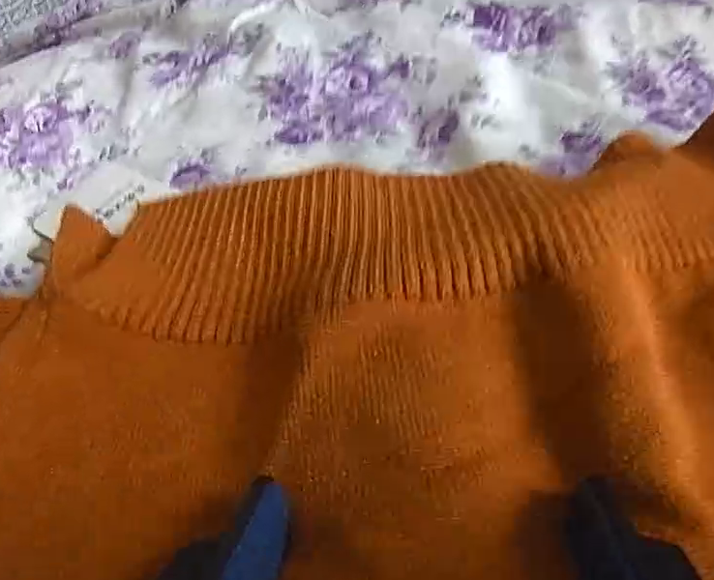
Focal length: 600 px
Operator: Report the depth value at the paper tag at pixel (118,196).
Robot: 0.231 metres
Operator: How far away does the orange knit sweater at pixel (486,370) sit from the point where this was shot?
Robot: 0.124 metres
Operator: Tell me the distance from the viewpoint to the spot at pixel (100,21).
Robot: 0.346 metres
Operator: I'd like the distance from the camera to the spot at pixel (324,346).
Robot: 0.135 metres
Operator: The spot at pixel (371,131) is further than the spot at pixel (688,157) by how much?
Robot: 0.069 metres
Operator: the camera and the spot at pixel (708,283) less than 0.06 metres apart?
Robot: No
